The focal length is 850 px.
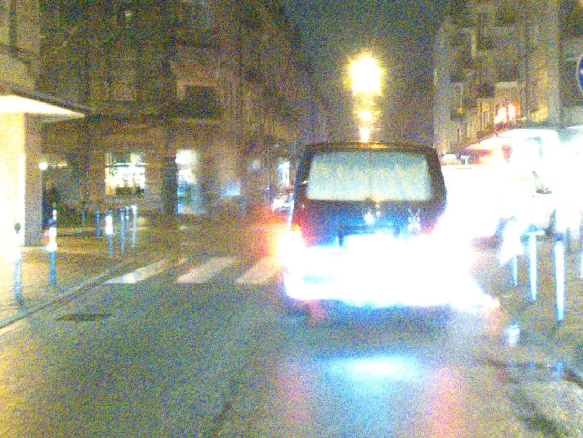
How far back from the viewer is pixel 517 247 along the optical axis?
40.0 feet

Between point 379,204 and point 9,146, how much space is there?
1350cm

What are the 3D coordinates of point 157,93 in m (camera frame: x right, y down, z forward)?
(-6.62, -5.95, 42.63)

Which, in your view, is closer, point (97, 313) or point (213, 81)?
point (97, 313)

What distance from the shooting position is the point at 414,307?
8678mm

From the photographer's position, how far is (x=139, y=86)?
42.6 metres

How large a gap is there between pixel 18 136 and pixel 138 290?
353 inches

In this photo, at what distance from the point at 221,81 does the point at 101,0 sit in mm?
7520

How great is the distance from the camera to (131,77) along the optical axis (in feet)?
140

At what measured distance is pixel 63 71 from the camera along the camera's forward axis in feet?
141

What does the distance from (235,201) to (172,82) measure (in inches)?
442

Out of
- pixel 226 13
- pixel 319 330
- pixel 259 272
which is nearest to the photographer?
pixel 319 330

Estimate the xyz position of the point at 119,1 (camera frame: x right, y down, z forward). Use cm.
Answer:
(-851, -1029, 4267)

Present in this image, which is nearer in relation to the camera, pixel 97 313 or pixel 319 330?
pixel 319 330

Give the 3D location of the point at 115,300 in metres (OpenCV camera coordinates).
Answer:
(-2.26, 0.99, 11.27)

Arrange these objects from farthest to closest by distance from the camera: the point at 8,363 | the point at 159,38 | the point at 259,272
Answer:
the point at 159,38
the point at 259,272
the point at 8,363

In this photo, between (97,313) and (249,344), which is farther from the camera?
(97,313)

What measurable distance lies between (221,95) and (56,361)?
3980 centimetres

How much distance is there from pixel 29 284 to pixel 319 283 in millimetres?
4444

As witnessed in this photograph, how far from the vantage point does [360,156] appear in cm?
880

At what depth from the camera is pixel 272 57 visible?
73.5 meters

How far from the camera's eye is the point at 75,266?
37.3 feet

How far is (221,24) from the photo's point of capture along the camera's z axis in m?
46.4
